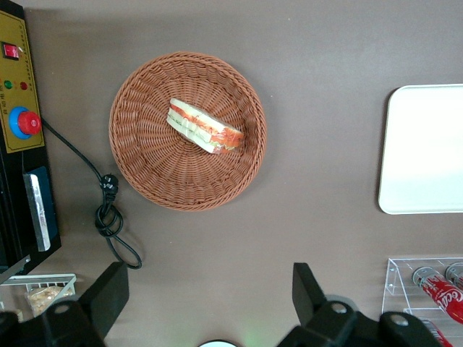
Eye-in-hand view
How far in front of the end effector tip, along its axis, is the basket located at 179,176?
(1) 91.8cm
(2) 42.3cm
Answer: (2)
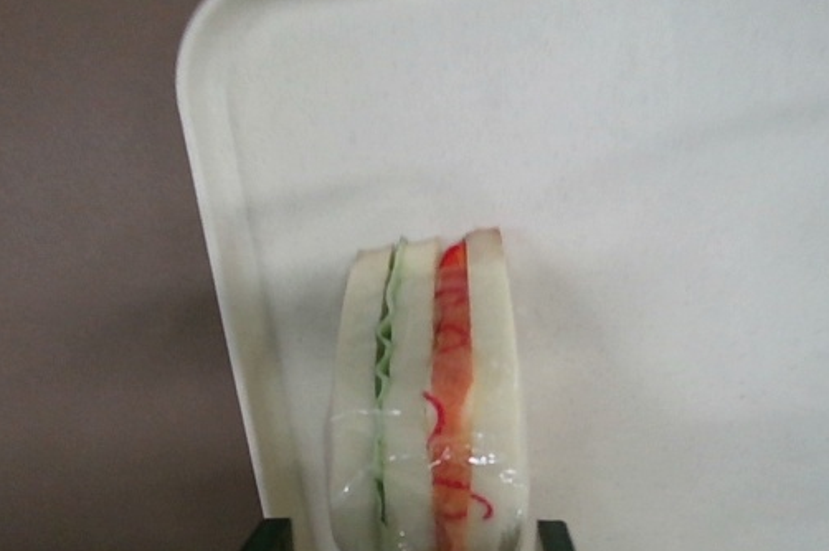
How far in front of the end effector tip, along its axis, is the tray located at 719,141?
(1) 2.2cm
(2) 4.5cm
Answer: (2)
